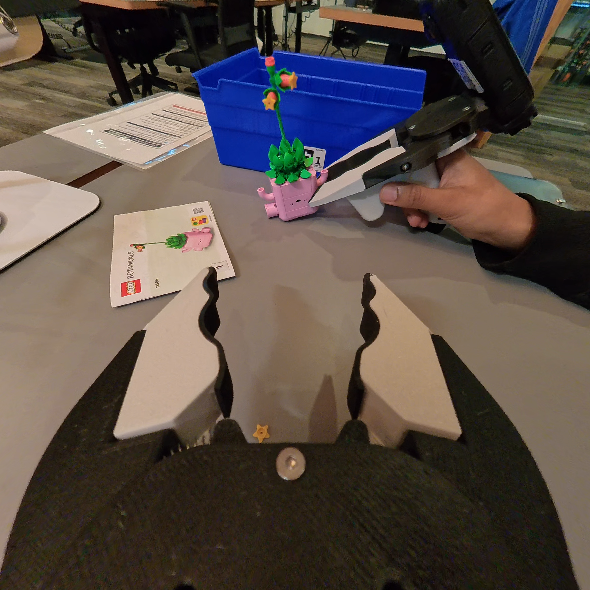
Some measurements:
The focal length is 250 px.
Q: Based on this photo, what's the distance between the surface at (135, 348) and the surface at (230, 191)? Answer in mm. Tell me briefly.
A: About 289 mm.
Q: Is the distance from the camera to the surface at (23, 221) smaller than the distance from the camera to the surface at (91, 308)?
A: no
Q: Is the surface at (135, 348) or is the surface at (293, 378) the farther one from the camera? Answer in a sentence.
A: The surface at (293, 378) is farther.
Q: Distance of the surface at (114, 360) relative to the surface at (547, 211)? Answer in mm. Tell me briefly.
A: About 353 mm apart.
Q: Which one is more distant from the lens: the surface at (547, 211) or the surface at (114, 360)? Answer in a sentence.
A: The surface at (547, 211) is more distant.
Q: Find the depth of the surface at (230, 191). Answer in mm. Tell me briefly.
A: About 325 mm from the camera.
